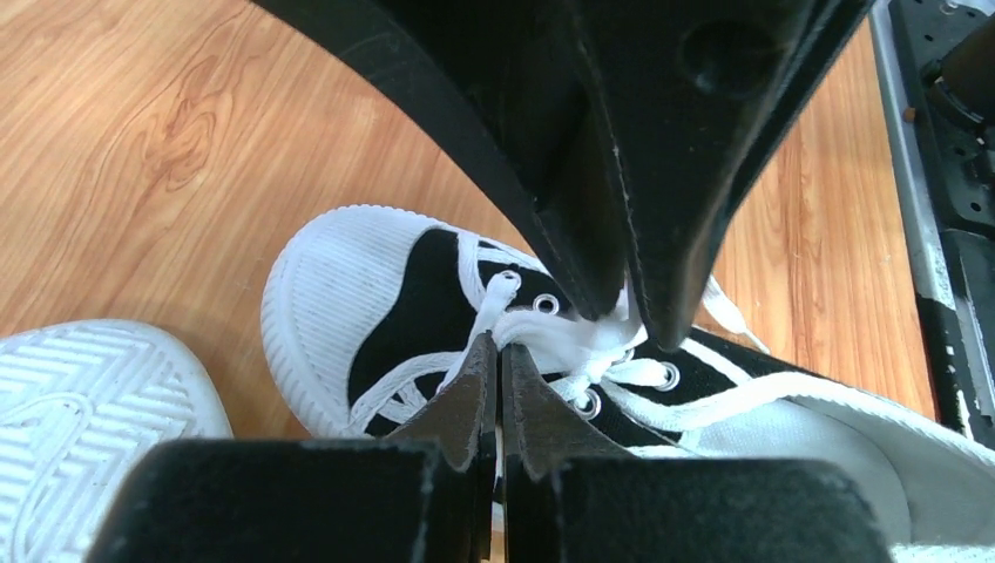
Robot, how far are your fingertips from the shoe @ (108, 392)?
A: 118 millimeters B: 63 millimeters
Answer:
A
